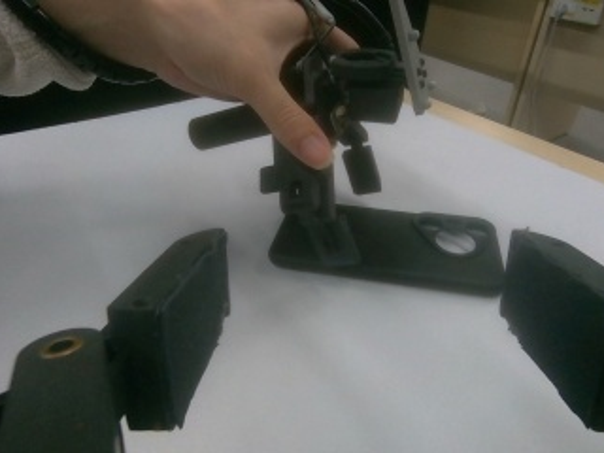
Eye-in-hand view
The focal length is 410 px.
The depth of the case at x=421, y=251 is 285 millimeters.
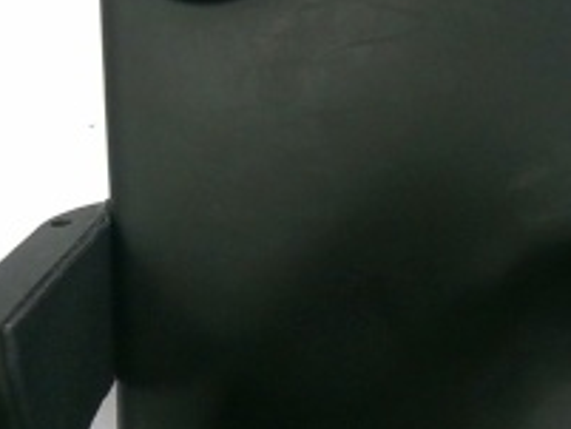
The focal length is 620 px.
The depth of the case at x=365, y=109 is 77 millimeters.
